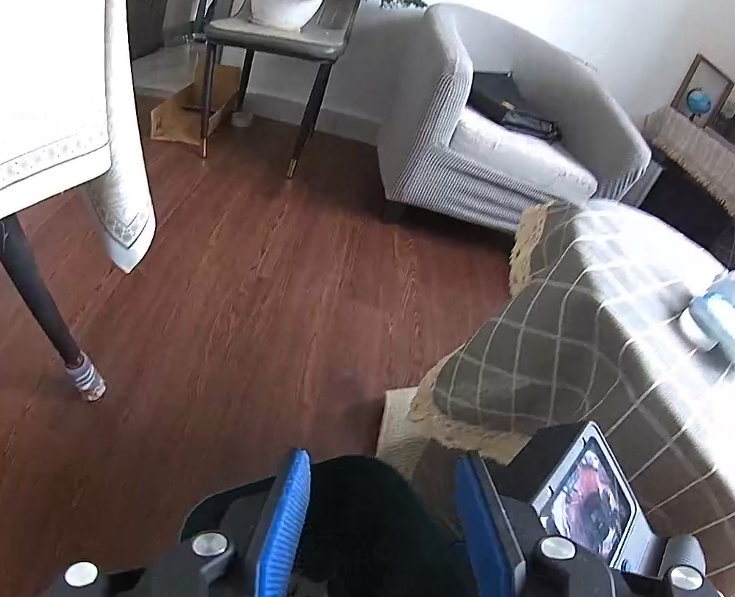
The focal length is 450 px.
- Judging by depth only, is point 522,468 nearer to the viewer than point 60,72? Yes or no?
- yes
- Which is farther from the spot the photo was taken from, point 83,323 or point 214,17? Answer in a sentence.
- Point 214,17 is farther.
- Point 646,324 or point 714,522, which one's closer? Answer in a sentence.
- Point 714,522 is closer.
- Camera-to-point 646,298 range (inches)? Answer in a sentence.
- It's about 12.2in away.
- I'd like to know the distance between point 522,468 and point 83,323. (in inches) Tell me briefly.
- About 33.2in.
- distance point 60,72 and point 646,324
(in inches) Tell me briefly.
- About 19.5in.
